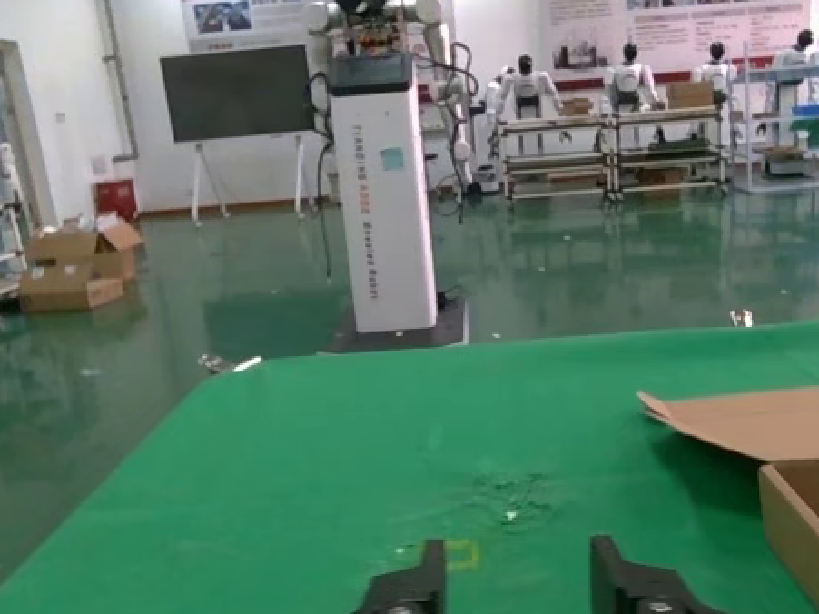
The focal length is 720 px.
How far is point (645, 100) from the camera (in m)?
5.842
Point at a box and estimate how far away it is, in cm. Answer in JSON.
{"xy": [683, 97], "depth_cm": 585.9}
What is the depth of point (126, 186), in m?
6.559
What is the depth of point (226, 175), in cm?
665.8
